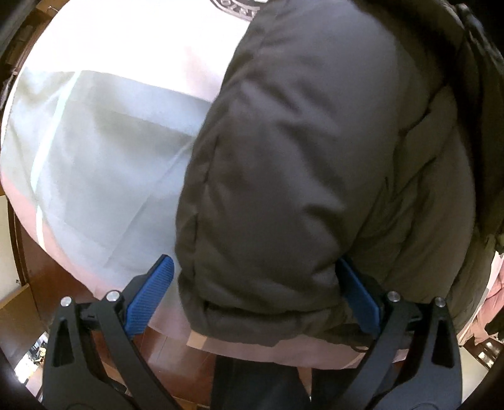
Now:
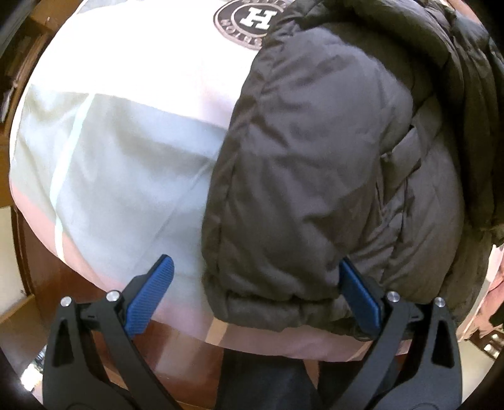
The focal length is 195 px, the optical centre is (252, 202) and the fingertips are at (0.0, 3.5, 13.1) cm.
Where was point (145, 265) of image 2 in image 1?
[118, 258]
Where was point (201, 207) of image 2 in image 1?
[178, 192]
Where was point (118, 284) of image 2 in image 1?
[91, 275]
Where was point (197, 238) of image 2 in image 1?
[173, 229]
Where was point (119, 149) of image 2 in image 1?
[98, 128]
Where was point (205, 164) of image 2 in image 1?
[186, 143]
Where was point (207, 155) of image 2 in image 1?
[188, 133]
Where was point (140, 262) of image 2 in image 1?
[114, 254]
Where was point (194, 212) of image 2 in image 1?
[171, 198]
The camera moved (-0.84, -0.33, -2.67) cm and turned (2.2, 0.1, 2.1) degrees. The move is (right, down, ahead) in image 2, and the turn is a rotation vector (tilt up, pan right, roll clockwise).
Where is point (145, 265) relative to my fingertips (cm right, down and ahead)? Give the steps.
In image 1: (118, 258)
Lens distortion: too large to triangulate
Depth: about 15.0 cm
Right of the camera: about -9.7 cm
Down from the camera: about 5.7 cm
From the fingertips = (right, down, depth) - fingertips = (-9.7, 5.7, 15.0) - (0.0, 3.5, 13.1) = (-9.7, 2.2, 1.9) cm
Between the fingers? no
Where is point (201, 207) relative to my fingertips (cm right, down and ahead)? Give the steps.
In image 1: (178, 192)
Lens distortion: small
With the camera's turn undone = (178, 192) rotated by (-2.2, -0.1, -2.1) degrees = (178, 202)
Shift in x = 178 - 201 = -23 px
Pixels from centre = 178 - 252 = -74 px
Depth = (focal length * move right - pixels from centre * move ahead) / shift = (195 * (-0.84) - (-74) * (-2.67)) / (-23) = (-163.8 - 197.58) / (-23) = -361.38 / (-23) = 15.7 cm
Right of the camera = (x - centre x) * depth / focal length = (201 - 252) * 15.7 / 195 = -4.1 cm
Down from the camera = (y - centre y) * depth / focal length = (207 - 202) * 15.7 / 195 = 0.4 cm
From the fingertips = (right, down, depth) - fingertips = (-4.1, 0.4, 15.7) - (0.0, 3.5, 13.1) = (-4.1, -3.1, 2.6) cm
Between the fingers? no
